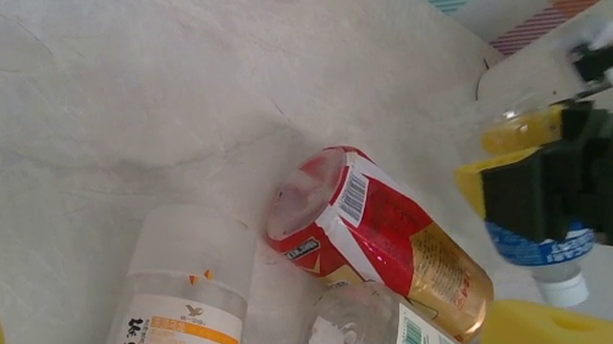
The remaining forward travel before the fingers are even with the blue-labelled bottle seen at [540, 249] is 7 in.
Along where the gripper points, the separation between its tips and the red-and-gold label seen at [380, 229] is 6 in.
In the left-right direction, the blue-labelled bottle seen at [540, 249] is displaced from the claw by 8 in to the right.
